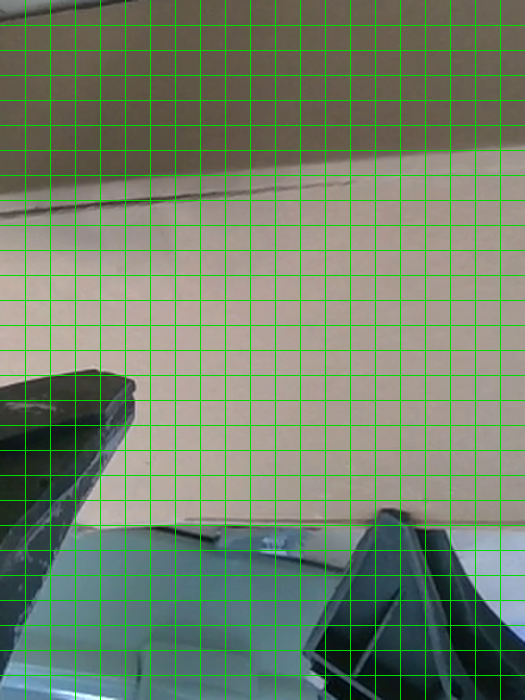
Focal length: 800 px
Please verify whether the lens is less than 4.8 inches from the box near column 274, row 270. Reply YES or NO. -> NO
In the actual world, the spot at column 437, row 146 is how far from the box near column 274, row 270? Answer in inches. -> Roughly 2 inches.
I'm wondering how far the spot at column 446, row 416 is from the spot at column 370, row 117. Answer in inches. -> 5 inches or so.
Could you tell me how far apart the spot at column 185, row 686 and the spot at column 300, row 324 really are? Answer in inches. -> Straight line: 18 inches.
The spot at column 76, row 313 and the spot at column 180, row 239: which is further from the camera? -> The spot at column 76, row 313, I'd say.
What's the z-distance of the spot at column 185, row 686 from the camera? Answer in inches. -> Maybe 24 inches.
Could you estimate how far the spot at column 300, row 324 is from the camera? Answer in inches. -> Estimated at 8 inches.
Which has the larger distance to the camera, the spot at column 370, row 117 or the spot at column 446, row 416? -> I'd go with the spot at column 446, row 416.
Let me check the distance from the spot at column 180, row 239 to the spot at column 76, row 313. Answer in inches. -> Straight line: 2 inches.
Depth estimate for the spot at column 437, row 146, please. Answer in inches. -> I'd estimate 6 inches.
